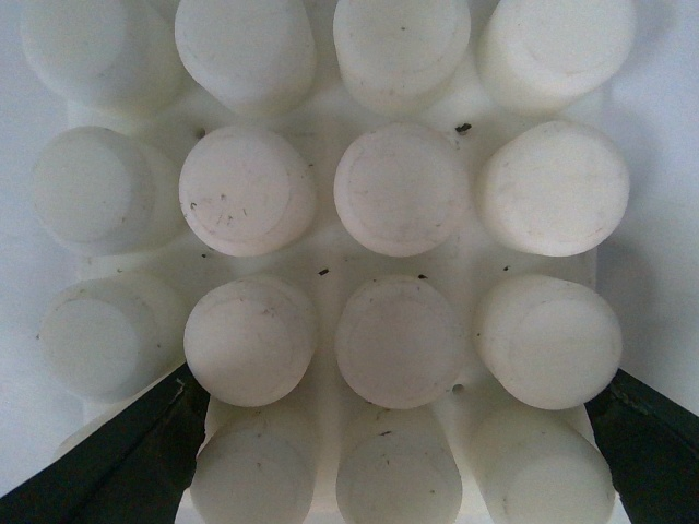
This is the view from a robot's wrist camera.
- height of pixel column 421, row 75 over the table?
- 1.6 cm
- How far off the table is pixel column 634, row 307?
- 0.0 cm
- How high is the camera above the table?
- 9.9 cm
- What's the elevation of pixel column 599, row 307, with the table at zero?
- 1.7 cm
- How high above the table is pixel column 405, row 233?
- 1.8 cm
